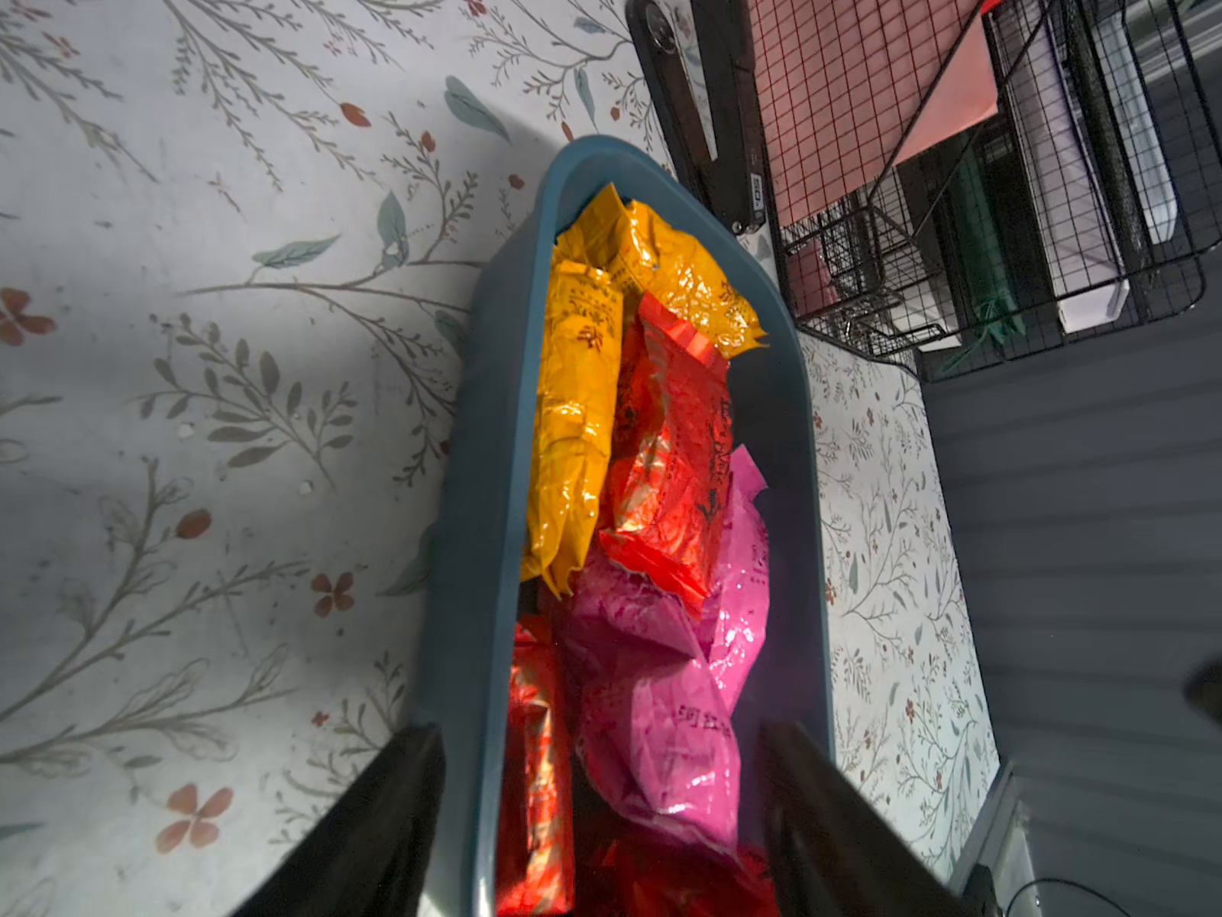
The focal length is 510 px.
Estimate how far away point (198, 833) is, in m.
0.119
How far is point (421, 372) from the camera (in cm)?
17.8
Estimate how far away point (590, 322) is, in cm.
15.4
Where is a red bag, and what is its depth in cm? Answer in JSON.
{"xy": [666, 488], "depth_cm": 15.3}
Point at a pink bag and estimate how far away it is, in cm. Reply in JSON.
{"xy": [732, 619], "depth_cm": 18.0}
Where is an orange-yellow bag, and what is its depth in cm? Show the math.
Location: (580, 332)
Opposite edges: (556, 593), (590, 267)
Size in the image = sqrt((590 - 556)^2 + (593 - 267)^2) = 328 px
Actual size ≈ 9.3 cm
Depth = focal length * actual size / size in the image = 510 * 9.3 / 328 = 14.5 cm
